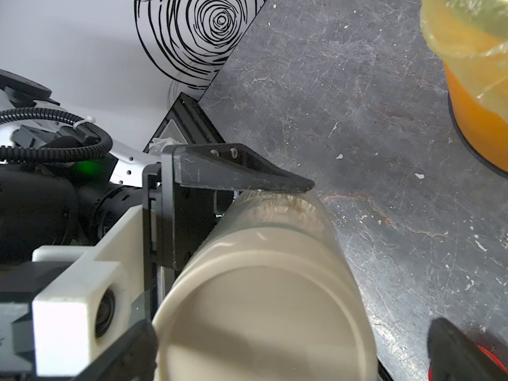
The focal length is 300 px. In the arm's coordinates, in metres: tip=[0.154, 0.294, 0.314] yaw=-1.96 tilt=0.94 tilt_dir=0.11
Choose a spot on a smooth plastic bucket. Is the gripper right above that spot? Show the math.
Smooth plastic bucket: at (265, 360)
Where the gripper would land: (300, 331)
Error right in the image: about -0.012 m
Error up in the image: about -0.009 m
Image right, in the arm's axes = (cos(yaw), sin(yaw)) = (cos(-1.96), sin(-1.96)) = (-0.379, -0.925)
Image up, in the arm's axes = (-sin(yaw), cos(yaw)) = (0.925, -0.379)
Move = error right * image right + error up * image up = -0.012 * (-0.379, -0.925) + (-0.009) * (0.925, -0.379) = (-0.004, 0.015) m
Target = tip + move = (0.154, 0.294) + (-0.004, 0.015) = (0.150, 0.309) m
Length of the move = sqrt((-0.004)^2 + 0.015^2) = 0.016 m
Lined up (within 0.02 m)? 0.016 < 0.02, so yes
